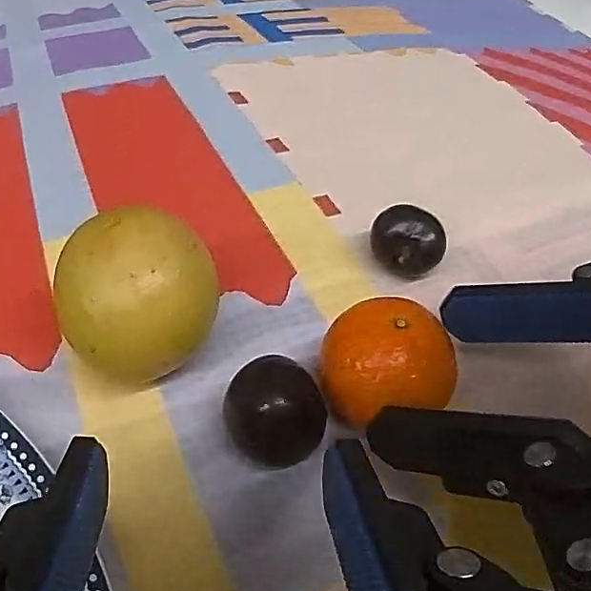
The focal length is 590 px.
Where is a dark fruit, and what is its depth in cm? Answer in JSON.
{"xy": [271, 411], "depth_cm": 14.7}
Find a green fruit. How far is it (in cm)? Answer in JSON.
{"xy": [133, 286], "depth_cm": 15.1}
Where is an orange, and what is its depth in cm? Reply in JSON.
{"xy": [388, 350], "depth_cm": 14.8}
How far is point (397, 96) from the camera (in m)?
0.309
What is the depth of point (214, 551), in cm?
14.2
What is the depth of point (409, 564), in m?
0.074
